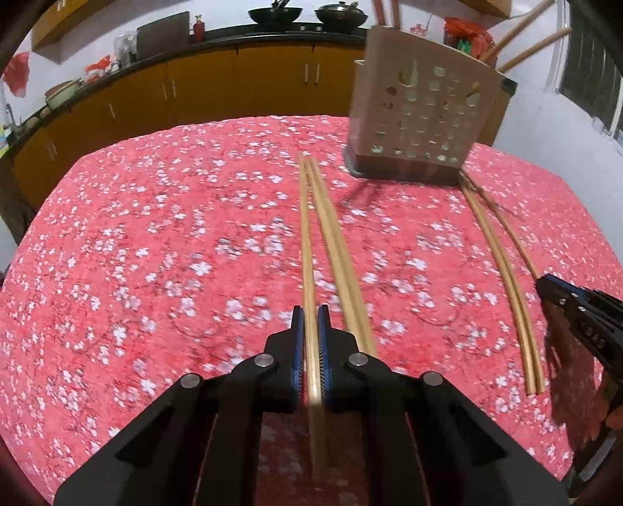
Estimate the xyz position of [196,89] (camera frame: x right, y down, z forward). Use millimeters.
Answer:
(-596, -850, 930)

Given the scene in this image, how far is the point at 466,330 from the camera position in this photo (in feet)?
0.414

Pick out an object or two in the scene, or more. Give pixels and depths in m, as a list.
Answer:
- worktop (156, 242): 0.156 m
- single chopstick (308, 250): 0.157 m

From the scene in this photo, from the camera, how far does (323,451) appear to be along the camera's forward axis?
0.270 ft

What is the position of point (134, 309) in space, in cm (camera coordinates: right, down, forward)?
(-11.4, 3.6, 12.1)

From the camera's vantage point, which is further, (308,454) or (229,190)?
(229,190)

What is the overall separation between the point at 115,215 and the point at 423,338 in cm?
27.3

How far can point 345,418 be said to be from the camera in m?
0.096

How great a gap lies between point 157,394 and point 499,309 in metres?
0.231

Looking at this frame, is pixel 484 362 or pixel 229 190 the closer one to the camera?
pixel 484 362

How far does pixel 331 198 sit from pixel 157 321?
0.518 feet

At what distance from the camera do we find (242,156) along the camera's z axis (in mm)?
231

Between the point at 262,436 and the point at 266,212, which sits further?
the point at 266,212

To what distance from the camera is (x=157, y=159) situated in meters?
0.230

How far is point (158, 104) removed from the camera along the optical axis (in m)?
0.923

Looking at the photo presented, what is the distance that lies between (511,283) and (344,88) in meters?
1.314

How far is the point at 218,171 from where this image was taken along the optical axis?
214 mm

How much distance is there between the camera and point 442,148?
7.62 inches
